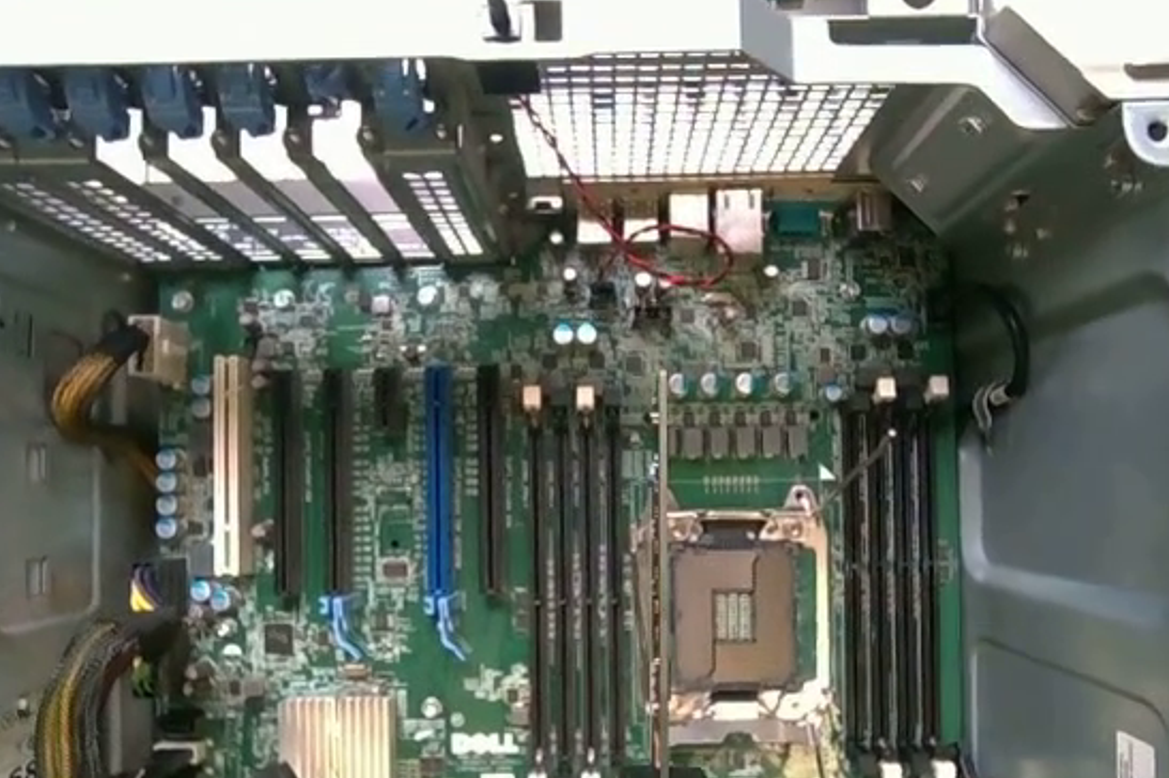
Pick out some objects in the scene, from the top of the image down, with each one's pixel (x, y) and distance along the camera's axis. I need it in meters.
- black cable connector: [120, 345]; 0.283 m
- blue expansion slot: [439, 379]; 0.333 m
- black memory slot: [338, 387]; 0.334 m
- yellow black cable bundle: [73, 400]; 0.273 m
- black memory slot: [490, 419]; 0.335 m
- black memory slot: [289, 467]; 0.332 m
- black memory slot: [563, 467]; 0.338 m
- black memory slot: [875, 494]; 0.334 m
- black memory slot: [588, 533]; 0.337 m
- black memory slot: [614, 539]; 0.337 m
- black memory slot: [900, 563]; 0.332 m
- metal CPU socket: [734, 593]; 0.336 m
- black memory slot: [926, 601]; 0.332 m
- black memory slot: [860, 659]; 0.334 m
- black memory slot: [539, 689]; 0.335 m

